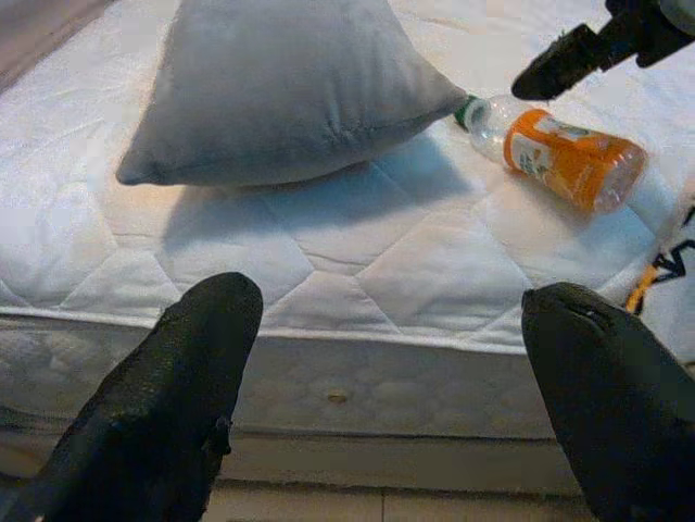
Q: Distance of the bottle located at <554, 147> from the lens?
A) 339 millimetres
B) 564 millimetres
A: A) 339 millimetres
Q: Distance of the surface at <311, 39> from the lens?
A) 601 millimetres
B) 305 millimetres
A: B) 305 millimetres
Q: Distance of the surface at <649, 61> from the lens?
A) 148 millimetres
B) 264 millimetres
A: B) 264 millimetres
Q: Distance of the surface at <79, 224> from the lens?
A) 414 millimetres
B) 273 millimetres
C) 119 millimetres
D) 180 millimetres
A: A) 414 millimetres
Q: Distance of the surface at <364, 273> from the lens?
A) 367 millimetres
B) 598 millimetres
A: A) 367 millimetres
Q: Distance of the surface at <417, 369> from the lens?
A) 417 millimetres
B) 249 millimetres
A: A) 417 millimetres
